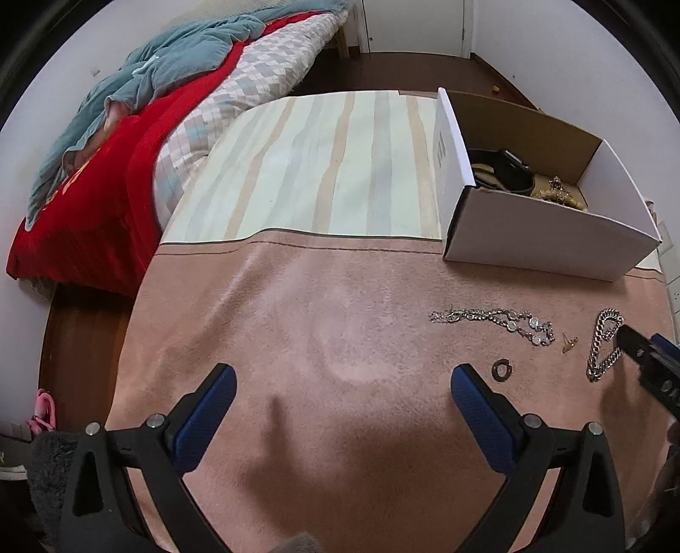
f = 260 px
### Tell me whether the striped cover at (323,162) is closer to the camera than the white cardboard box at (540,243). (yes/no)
no

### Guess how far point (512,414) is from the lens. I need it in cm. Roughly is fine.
7

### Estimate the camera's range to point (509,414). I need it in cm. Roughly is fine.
7

